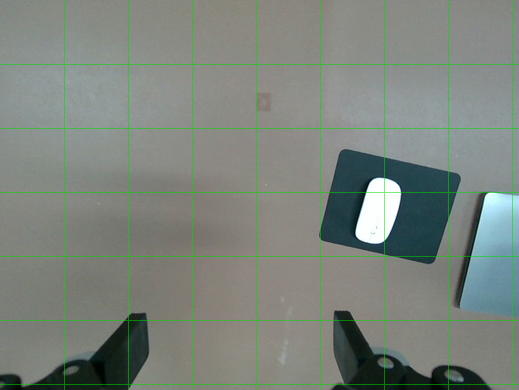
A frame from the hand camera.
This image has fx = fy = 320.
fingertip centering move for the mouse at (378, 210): 8 inches right, 0 inches up.
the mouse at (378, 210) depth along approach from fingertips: 14 inches.
